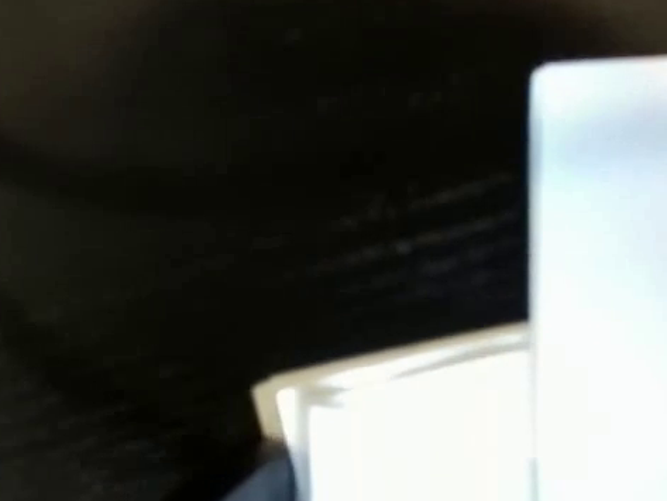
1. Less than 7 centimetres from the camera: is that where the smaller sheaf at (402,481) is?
no
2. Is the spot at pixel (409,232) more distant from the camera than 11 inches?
no
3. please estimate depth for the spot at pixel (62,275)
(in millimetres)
134 millimetres
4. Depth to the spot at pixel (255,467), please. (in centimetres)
12.9 centimetres
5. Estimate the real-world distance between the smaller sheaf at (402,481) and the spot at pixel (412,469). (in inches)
0.1 inches
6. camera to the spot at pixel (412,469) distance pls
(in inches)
5.5 inches
